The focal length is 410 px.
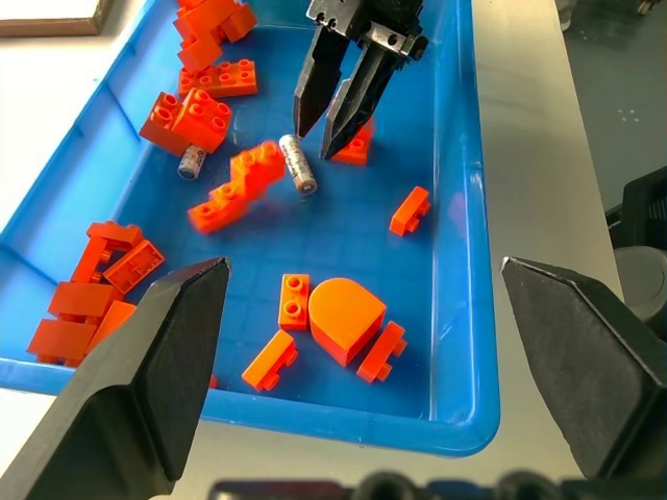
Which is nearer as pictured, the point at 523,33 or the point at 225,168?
the point at 225,168

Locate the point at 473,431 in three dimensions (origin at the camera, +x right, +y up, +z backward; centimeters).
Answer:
(4.9, -6.3, -14.3)

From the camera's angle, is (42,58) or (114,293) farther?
(42,58)

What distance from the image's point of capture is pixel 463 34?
265 millimetres

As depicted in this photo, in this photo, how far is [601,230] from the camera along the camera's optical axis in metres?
0.258

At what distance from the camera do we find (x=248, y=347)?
21.1 cm

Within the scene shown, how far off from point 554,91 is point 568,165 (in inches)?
3.17

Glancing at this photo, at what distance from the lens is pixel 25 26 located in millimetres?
345

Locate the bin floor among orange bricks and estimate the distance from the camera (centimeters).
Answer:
(250, 123), 29.6 centimeters

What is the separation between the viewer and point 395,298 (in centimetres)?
22.7

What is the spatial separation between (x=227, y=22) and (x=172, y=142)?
0.419 ft

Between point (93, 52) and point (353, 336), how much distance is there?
1.084 feet

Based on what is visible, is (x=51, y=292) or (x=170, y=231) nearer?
(x=51, y=292)

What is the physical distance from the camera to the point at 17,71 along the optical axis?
1.078 ft

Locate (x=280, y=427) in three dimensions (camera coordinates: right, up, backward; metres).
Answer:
(-0.018, -0.062, -0.144)

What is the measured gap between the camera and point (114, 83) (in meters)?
0.245

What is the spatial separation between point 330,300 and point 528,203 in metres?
0.157

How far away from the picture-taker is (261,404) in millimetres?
147
